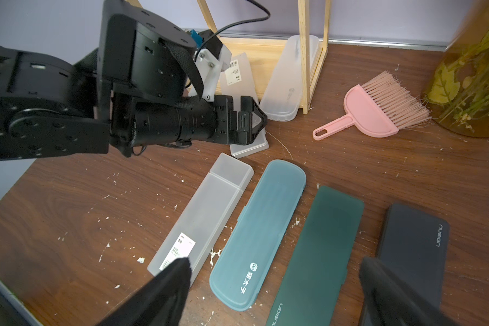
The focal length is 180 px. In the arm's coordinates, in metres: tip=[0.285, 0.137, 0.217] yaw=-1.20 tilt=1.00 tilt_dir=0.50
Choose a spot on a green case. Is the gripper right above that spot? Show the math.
Green case: at (315, 276)
Spot straight below the gripper: (294, 275)
Error right in the image: about 0.027 m
Error up in the image: about -0.002 m
Image right, in the arm's axes = (cos(yaw), sin(yaw)) = (cos(-1.20), sin(-1.20)) = (0.362, -0.932)
Image up, in the arm's axes = (-sin(yaw), cos(yaw)) = (0.932, 0.362)
Move = error right * image right + error up * image up = 0.027 * (0.362, -0.932) + (-0.002) * (0.932, 0.362) = (0.008, -0.026) m
New position = tip + move = (0.285, 0.137) + (0.008, -0.026) = (0.293, 0.111) m
Length of the move = sqrt(0.008^2 + (-0.026)^2) = 0.027 m
Lined up (within 0.02 m)? 0.027 >= 0.02, so no
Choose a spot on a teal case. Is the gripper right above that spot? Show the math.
Teal case: at (240, 270)
Spot straight below the gripper: (294, 275)
Error right in the image: about -0.080 m
Error up in the image: about 0.005 m
Image right, in the arm's axes = (cos(yaw), sin(yaw)) = (cos(-1.20), sin(-1.20)) = (0.362, -0.932)
Image up, in the arm's axes = (-sin(yaw), cos(yaw)) = (0.932, 0.362)
Move = error right * image right + error up * image up = -0.080 * (0.362, -0.932) + 0.005 * (0.932, 0.362) = (-0.024, 0.076) m
New position = tip + move = (0.285, 0.137) + (-0.024, 0.076) = (0.261, 0.213) m
Length of the move = sqrt((-0.024)^2 + 0.076^2) = 0.080 m
Lined up (within 0.02 m)? 0.080 >= 0.02, so no
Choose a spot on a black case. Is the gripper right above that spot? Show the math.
Black case: at (411, 251)
Spot straight below the gripper: (294, 275)
Error right in the image: about 0.150 m
Error up in the image: about 0.025 m
Image right, in the arm's axes = (cos(yaw), sin(yaw)) = (cos(-1.20), sin(-1.20)) = (0.362, -0.932)
Image up, in the arm's axes = (-sin(yaw), cos(yaw)) = (0.932, 0.362)
Move = error right * image right + error up * image up = 0.150 * (0.362, -0.932) + 0.025 * (0.932, 0.362) = (0.078, -0.131) m
New position = tip + move = (0.285, 0.137) + (0.078, -0.131) = (0.363, 0.006) m
Length of the move = sqrt(0.078^2 + (-0.131)^2) = 0.152 m
Lined up (within 0.02 m)? 0.152 >= 0.02, so no
